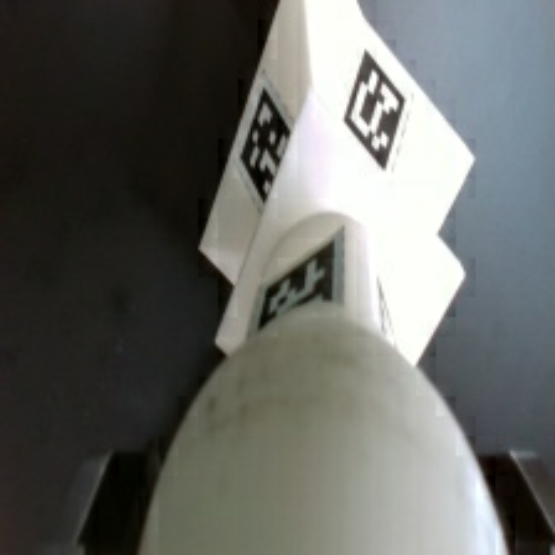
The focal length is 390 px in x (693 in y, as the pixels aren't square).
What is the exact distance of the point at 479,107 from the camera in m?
0.245

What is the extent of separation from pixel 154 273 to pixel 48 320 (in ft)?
0.172

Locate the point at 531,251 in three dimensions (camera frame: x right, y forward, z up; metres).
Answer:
(0.182, 0.286, 0.009)

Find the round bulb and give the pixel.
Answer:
(310, 442)

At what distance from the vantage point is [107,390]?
0.700 feet

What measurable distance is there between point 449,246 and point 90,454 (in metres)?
0.232

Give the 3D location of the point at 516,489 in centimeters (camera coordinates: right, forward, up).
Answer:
(5.4, 9.0, -2.8)

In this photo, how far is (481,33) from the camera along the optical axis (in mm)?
234

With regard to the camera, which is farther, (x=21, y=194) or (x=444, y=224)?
(x=444, y=224)

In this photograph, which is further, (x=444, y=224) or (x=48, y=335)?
(x=444, y=224)

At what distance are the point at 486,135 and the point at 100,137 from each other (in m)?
0.227

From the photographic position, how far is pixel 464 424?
30.5 cm

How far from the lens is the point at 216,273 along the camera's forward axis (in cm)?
21.8

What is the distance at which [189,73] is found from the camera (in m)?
0.191

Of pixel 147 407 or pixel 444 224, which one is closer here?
pixel 147 407

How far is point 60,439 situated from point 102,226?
73 millimetres

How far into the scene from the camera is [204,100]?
196 millimetres

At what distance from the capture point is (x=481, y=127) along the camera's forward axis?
24.9cm
